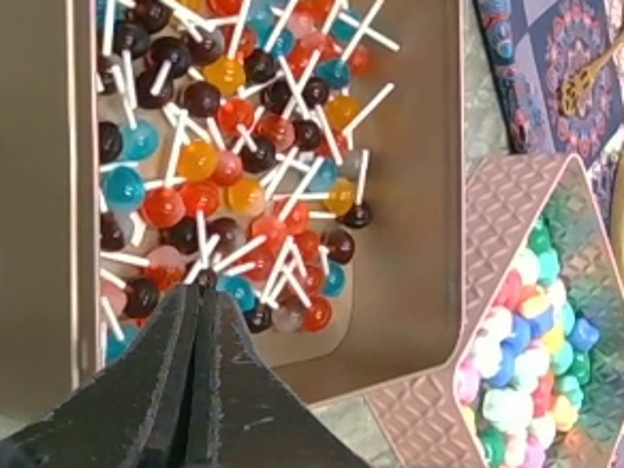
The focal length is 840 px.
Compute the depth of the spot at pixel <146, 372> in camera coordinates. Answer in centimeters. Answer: Around 10.0 centimeters.
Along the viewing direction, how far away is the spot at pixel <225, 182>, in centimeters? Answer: Around 30.6 centimeters.
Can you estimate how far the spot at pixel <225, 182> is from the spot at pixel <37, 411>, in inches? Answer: Around 4.5 inches.
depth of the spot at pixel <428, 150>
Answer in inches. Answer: Around 13.9 inches.
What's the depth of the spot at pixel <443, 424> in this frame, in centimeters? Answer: Around 37.3 centimeters.
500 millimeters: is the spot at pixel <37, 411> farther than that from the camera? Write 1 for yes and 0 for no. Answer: 0
